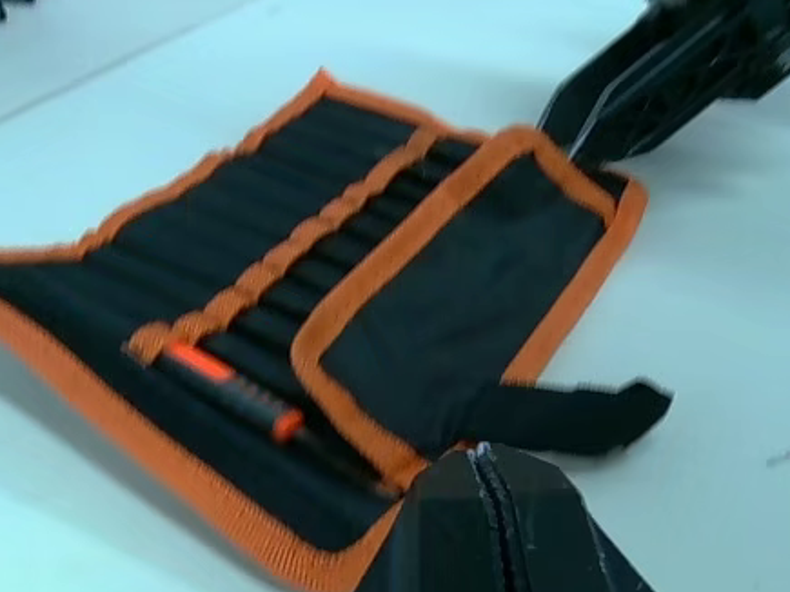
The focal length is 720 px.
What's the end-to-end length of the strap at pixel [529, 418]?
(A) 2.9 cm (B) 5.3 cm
(B) 5.3 cm
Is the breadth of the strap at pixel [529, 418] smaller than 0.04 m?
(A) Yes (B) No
(A) Yes
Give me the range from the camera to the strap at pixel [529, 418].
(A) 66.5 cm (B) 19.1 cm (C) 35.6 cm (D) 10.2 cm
(B) 19.1 cm
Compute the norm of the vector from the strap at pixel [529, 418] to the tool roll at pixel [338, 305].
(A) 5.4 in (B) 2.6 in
(B) 2.6 in
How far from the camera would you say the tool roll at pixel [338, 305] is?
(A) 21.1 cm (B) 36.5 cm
(A) 21.1 cm
